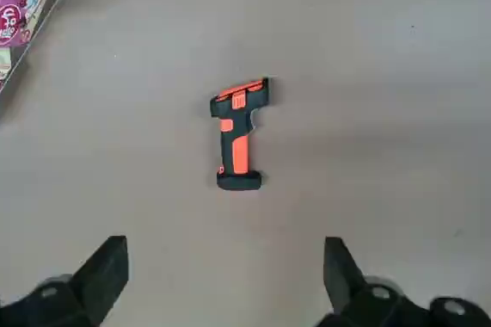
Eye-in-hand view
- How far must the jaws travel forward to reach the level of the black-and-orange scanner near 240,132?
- About 40.0 centimeters, forward only.
